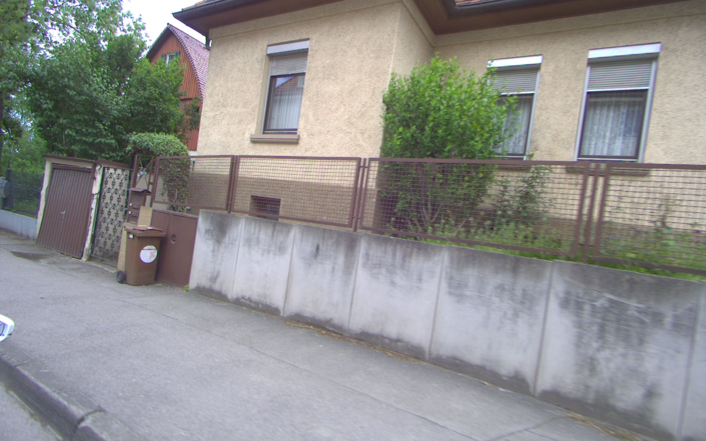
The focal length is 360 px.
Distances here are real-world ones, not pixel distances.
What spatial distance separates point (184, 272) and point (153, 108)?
719 cm

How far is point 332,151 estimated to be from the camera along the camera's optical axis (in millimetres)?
6127

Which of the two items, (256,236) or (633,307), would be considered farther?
(256,236)

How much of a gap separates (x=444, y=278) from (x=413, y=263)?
36 cm

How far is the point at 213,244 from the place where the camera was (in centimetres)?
553

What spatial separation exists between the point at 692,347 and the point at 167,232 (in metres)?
6.73

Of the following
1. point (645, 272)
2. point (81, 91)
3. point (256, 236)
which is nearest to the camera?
point (645, 272)

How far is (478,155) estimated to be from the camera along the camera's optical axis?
468 cm

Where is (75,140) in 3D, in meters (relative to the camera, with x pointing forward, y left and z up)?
(9.11, 7.00, 2.18)

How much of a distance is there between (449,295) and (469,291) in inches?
8.2

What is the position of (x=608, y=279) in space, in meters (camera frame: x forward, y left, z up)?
(3.06, -2.14, -0.40)

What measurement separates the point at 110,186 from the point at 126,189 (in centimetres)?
34

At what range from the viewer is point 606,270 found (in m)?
3.06

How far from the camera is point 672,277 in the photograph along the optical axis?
3.01 m

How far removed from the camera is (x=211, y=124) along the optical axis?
7761mm

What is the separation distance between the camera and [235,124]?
737 centimetres

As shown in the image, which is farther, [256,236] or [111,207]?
[111,207]

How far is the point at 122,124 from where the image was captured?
10.4 m

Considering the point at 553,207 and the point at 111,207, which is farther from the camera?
the point at 111,207

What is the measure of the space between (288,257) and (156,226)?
303 centimetres

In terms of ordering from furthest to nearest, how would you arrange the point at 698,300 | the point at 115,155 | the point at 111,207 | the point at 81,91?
the point at 115,155, the point at 81,91, the point at 111,207, the point at 698,300

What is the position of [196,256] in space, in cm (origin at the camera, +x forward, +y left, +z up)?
(573, 250, -40)

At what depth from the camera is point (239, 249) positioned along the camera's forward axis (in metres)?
5.25
